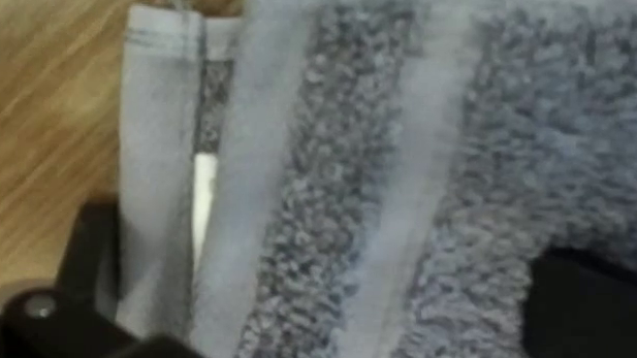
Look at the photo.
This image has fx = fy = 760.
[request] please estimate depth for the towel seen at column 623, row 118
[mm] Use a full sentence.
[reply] The depth at the towel seen at column 623, row 118 is 142 mm.
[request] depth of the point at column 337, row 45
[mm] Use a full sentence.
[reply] The estimated depth of the point at column 337, row 45 from the camera is 135 mm.
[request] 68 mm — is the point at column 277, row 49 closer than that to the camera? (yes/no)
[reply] no
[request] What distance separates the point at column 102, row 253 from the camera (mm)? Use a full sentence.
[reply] The range from the camera to the point at column 102, row 253 is 128 mm.
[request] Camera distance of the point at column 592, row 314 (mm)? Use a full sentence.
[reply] The photo places the point at column 592, row 314 at a depth of 144 mm.
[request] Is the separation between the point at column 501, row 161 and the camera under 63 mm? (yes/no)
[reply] no
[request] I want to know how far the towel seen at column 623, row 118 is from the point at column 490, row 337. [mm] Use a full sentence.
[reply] The estimated distance from the point at column 490, row 337 to the towel seen at column 623, row 118 is 49 mm.
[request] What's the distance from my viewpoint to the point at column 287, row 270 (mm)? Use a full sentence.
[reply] The estimated depth of the point at column 287, row 270 from the camera is 150 mm.
